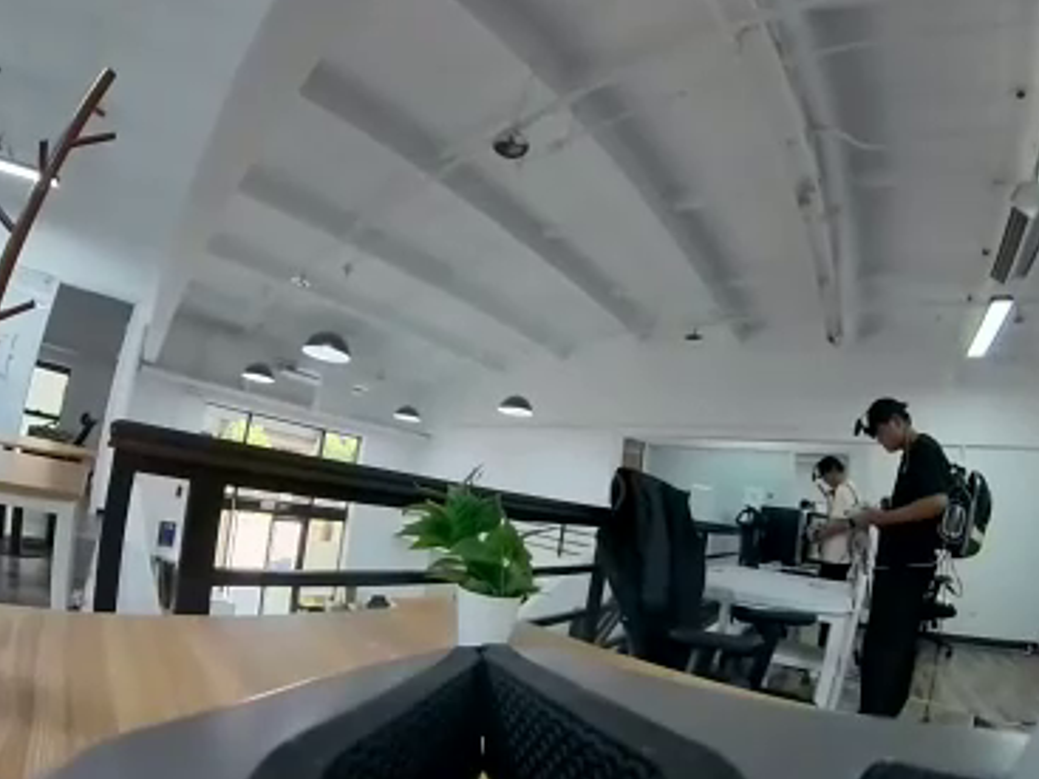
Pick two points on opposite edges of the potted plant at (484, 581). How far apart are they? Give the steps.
Actual size ~ 24.1 cm
Edges: (441, 499), (511, 632)
Size in the image = sqrt((511 - 441)**2 + (632 - 499)**2) = 150 px
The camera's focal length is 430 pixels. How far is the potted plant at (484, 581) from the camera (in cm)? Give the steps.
Distance from the camera = focal length * actual size / size in the image = 430 * 24.1 / 150 = 69.1 cm
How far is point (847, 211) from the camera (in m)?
2.411
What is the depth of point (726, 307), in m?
4.506
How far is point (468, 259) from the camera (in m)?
4.778
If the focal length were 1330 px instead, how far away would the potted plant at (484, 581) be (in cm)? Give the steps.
Distance from the camera = focal length * actual size / size in the image = 1330 * 24.1 / 150 = 213.7 cm
